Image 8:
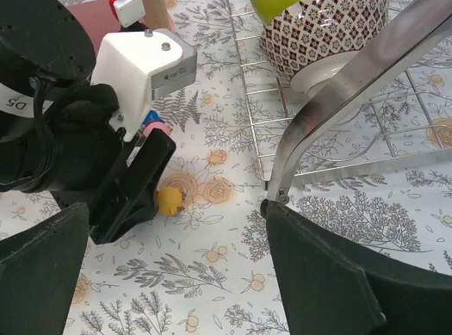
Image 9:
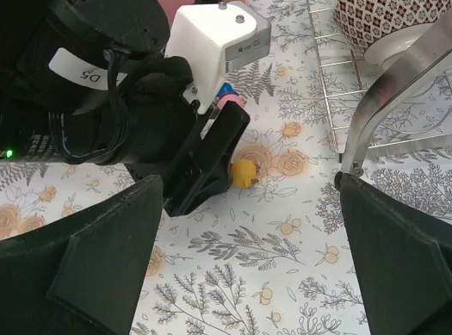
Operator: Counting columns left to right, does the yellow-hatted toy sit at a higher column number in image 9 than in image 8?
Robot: Yes.
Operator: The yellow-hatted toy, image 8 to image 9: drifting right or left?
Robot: Right.
